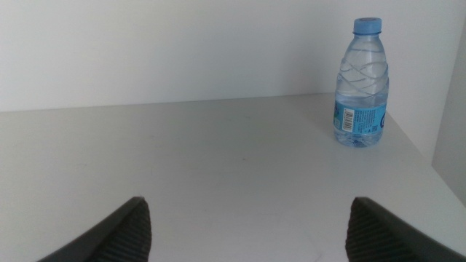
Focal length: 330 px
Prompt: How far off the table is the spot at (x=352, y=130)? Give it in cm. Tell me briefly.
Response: Relative to the table, the height of the spot at (x=352, y=130) is 3.3 cm.

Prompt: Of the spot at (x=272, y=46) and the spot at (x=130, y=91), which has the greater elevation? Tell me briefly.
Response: Of the spot at (x=272, y=46) and the spot at (x=130, y=91), the spot at (x=272, y=46) is higher.

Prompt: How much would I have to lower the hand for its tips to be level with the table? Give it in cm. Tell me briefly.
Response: The fingertips are 15.8 cm off the table.

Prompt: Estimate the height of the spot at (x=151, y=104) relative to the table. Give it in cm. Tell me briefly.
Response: Measured up from the table, the spot at (x=151, y=104) is at 0.0 cm.

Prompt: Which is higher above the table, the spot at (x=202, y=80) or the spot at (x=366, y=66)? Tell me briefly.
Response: The one that's higher is the spot at (x=366, y=66).

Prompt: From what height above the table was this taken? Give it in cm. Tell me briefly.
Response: The camera is 24.1 cm above the table.

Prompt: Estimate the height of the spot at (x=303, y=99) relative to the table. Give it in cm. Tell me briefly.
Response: Measured up from the table, the spot at (x=303, y=99) is at 0.0 cm.

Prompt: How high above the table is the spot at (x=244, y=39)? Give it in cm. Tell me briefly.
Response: Relative to the table, the height of the spot at (x=244, y=39) is 11.7 cm.

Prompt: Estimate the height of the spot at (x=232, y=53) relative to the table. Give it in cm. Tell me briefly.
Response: Measured up from the table, the spot at (x=232, y=53) is at 9.2 cm.

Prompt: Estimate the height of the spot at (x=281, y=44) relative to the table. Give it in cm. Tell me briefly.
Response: Relative to the table, the height of the spot at (x=281, y=44) is 10.2 cm.

